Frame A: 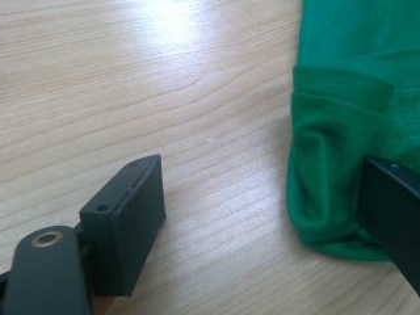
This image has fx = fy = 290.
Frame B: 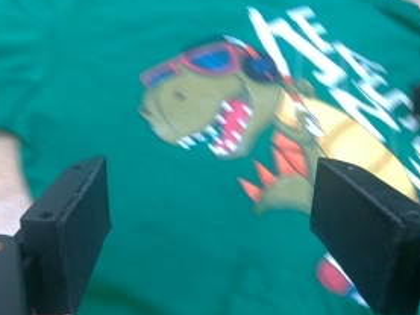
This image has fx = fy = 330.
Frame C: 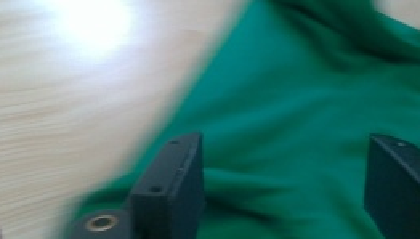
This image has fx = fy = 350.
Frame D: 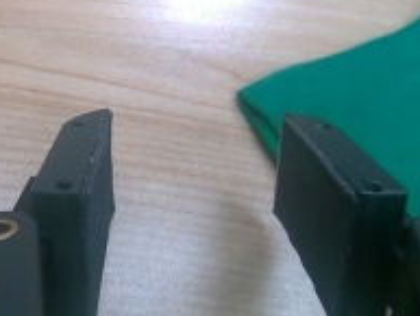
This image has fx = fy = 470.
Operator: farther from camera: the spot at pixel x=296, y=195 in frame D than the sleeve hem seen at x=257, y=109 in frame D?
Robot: No.
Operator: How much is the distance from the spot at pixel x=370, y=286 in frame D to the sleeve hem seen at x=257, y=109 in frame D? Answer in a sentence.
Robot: As the crow flies, the spot at pixel x=370, y=286 in frame D to the sleeve hem seen at x=257, y=109 in frame D is 6.6 cm.
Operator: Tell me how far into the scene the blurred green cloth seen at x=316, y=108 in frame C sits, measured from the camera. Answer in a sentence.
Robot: The blurred green cloth seen at x=316, y=108 in frame C lies at roughly 19.5 cm from the camera.
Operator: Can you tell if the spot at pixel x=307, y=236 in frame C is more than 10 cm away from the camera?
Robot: Yes.
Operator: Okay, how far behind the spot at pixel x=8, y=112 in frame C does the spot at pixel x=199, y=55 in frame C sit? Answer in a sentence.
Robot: From the viewpoint, the spot at pixel x=199, y=55 in frame C is farther than the spot at pixel x=8, y=112 in frame C by approximately 3.9 cm.
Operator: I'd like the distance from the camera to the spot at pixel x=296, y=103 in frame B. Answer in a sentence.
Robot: The depth of the spot at pixel x=296, y=103 in frame B is 22.4 cm.
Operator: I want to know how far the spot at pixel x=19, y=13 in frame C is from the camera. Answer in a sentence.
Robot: Looking through the camera, the spot at pixel x=19, y=13 in frame C is about 22.2 cm away.
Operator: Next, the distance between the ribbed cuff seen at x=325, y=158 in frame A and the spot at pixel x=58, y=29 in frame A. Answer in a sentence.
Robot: The Euclidean distance from the ribbed cuff seen at x=325, y=158 in frame A to the spot at pixel x=58, y=29 in frame A measures 15.4 cm.
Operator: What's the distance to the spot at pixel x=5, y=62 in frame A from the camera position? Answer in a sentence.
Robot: The z-distance from the camera to the spot at pixel x=5, y=62 in frame A is 14.8 cm.
